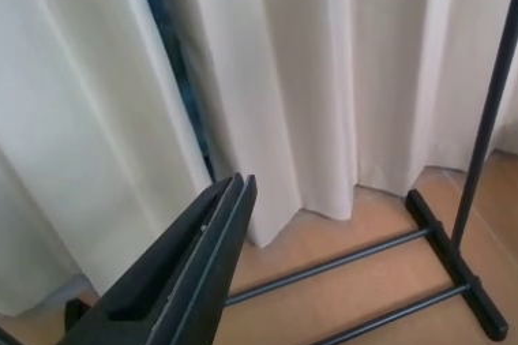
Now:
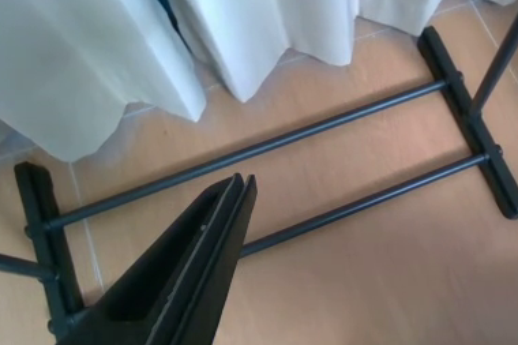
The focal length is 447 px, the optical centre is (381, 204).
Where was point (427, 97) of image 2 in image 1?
[414, 242]
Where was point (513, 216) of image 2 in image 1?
[497, 337]
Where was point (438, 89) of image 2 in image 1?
[423, 235]
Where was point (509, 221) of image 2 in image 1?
[494, 343]
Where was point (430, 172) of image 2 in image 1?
[420, 302]
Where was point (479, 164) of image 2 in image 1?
[462, 292]
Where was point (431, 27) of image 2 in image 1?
[414, 190]
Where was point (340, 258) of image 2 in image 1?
out of view
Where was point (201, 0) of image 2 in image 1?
[242, 165]
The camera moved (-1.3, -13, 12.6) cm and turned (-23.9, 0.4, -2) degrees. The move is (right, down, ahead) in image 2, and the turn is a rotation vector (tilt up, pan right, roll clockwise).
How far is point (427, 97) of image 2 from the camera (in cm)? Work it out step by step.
In image 1: (414, 242)
Lens distortion: small
Without the rotation = (414, 242) rotated by (23.9, -0.4, 2) degrees = (414, 51)
Parallax in y = 51 - 97 = -46 px
Pixels from centre = 51 - 204 = -153 px
Depth = (focal length * move down - pixels from centre * move ahead) / parallax = (447 * (-13) - (-153) * 12.6) / (-46) = (-5811 - (-1927.8)) / (-46) = -3883.2 / (-46) = 84.4 cm
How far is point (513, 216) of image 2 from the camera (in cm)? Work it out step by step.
In image 1: (497, 337)
Lens distortion: small
Without the rotation = (497, 337) rotated by (23.9, -0.4, 2) degrees = (488, 150)
Parallax in y = 150 - 216 = -66 px
Pixels from centre = 150 - 204 = -54 px
Depth = (focal length * move down - pixels from centre * move ahead) / parallax = (447 * (-13) - (-54) * 12.6) / (-66) = (-5811 - (-680.4)) / (-66) = -5130.6 / (-66) = 77.7 cm
